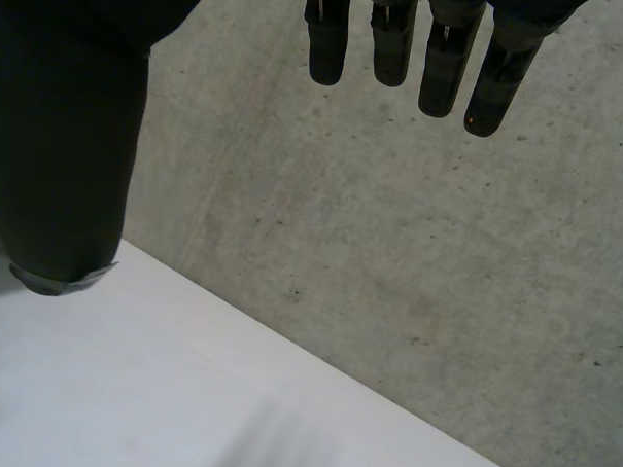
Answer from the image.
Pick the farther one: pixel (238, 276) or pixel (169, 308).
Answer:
Pixel (238, 276).
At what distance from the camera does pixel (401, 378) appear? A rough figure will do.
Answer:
0.64 m.
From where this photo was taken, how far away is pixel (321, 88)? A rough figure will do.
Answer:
0.63 m.
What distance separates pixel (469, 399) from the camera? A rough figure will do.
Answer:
0.62 m.
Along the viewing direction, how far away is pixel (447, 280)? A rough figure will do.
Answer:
0.61 m.
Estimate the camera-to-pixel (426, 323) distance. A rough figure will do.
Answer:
0.63 m.
